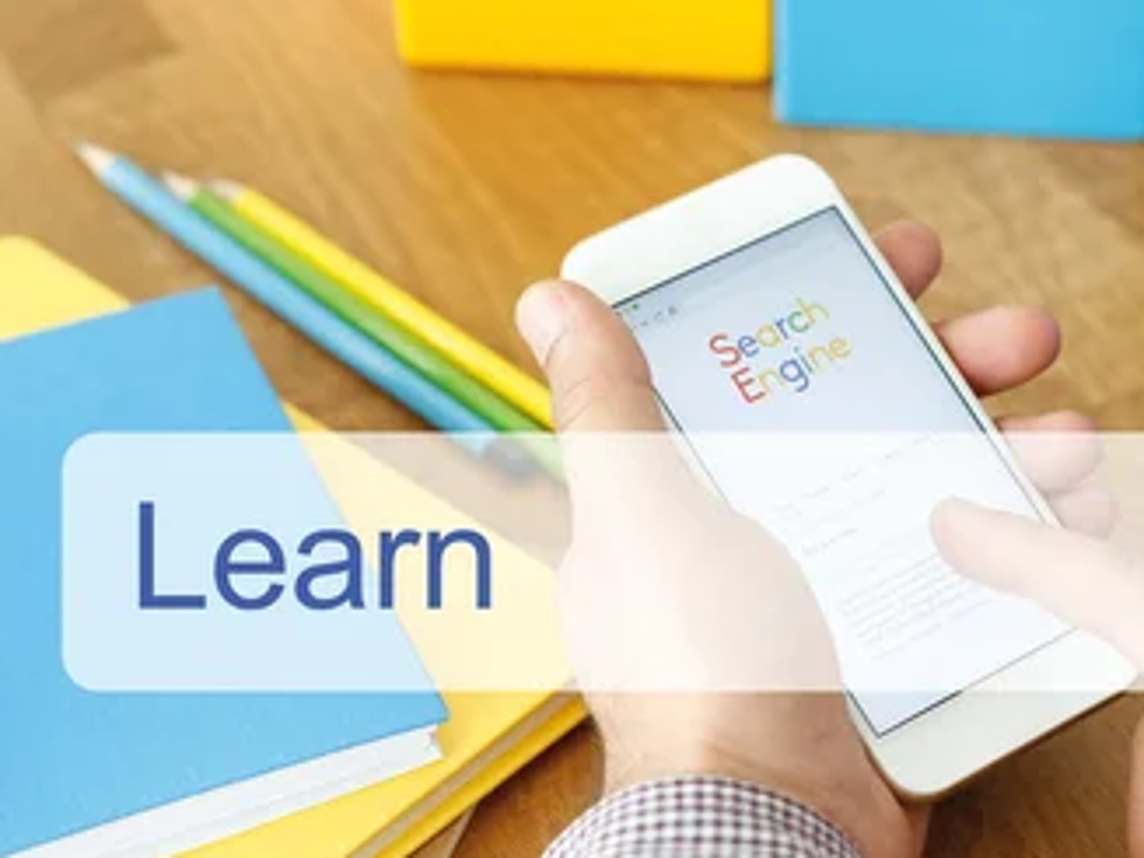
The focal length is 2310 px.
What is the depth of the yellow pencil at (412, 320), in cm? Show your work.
Edges: (199, 187), (549, 424)
True size across the line of sight: about 14.8 cm
Size in pixels = sqrt((549 - 199)^2 + (424 - 187)^2) = 423 px
Distance = focal length * true size / size in pixels = 2310 * 14.8 / 423 = 80.8 cm
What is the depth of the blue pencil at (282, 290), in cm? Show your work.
Edges: (79, 145), (485, 446)
True size across the line of sight: about 17.7 cm
Size in pixels = sqrt((485 - 79)^2 + (446 - 145)^2) = 505 px
Distance = focal length * true size / size in pixels = 2310 * 17.7 / 505 = 81.0 cm
